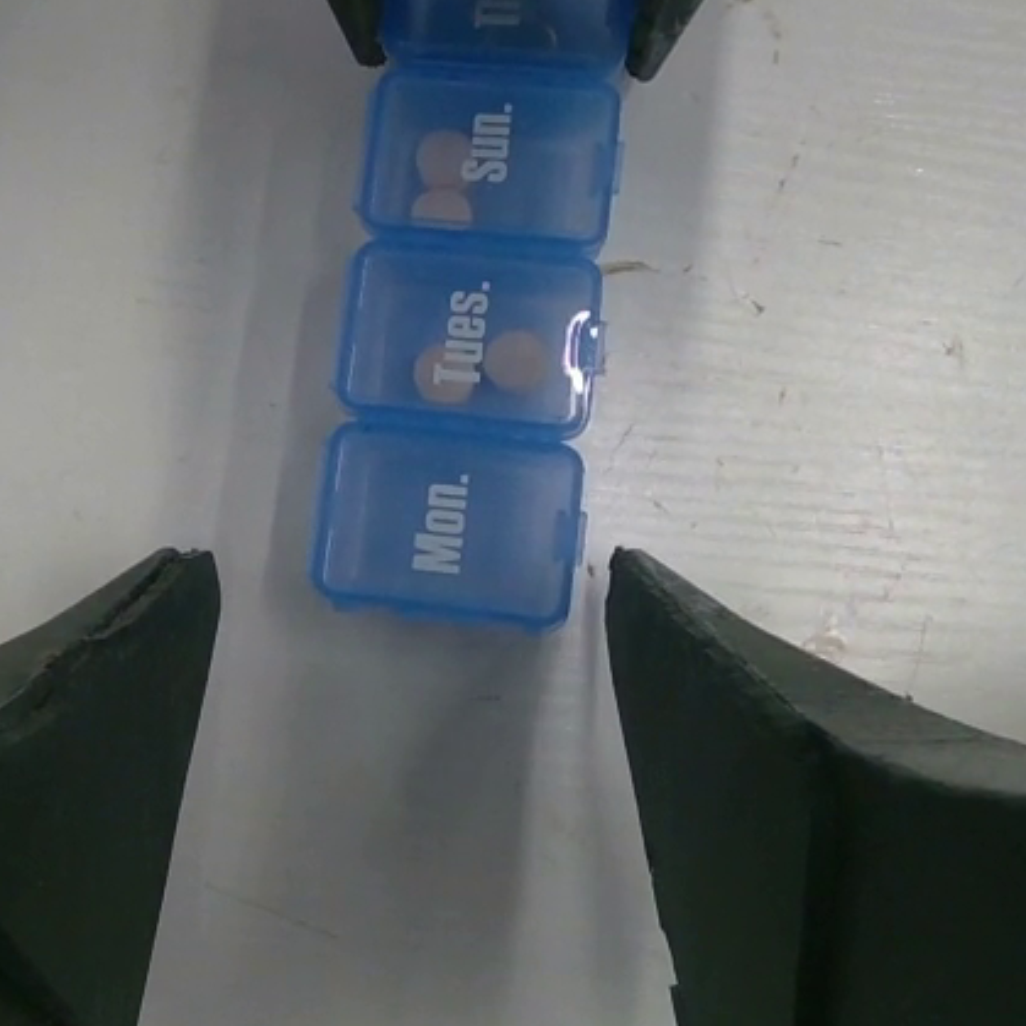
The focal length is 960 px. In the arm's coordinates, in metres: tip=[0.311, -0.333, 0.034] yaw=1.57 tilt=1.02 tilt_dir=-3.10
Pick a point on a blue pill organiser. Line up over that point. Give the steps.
Blue pill organiser: pixel (439, 525)
Going straight down, the gripper lands at: (405, 571)
Offset right in the image ≈ 0.006 m
Offset up in the image ≈ 0.007 m
Image right, in the arm's axes = (cos(yaw), sin(yaw)) = (cos(1.57), sin(1.57)) = (0.001, 1.000)
Image up, in the arm's axes = (-sin(yaw), cos(yaw)) = (-1.000, 0.001)
Move = offset right * image right + offset up * image up = 0.006 * (0.001, 1.000) + 0.007 * (-1.000, 0.001) = (-0.007, 0.006) m
New position = tip + move = (0.311, -0.333) + (-0.007, 0.006) = (0.304, -0.327) m
Length of the move = sqrt((-0.007)^2 + 0.006^2) = 0.009 m
Lined up before the move (within 0.02 m)? 0.009 < 0.02, so yes
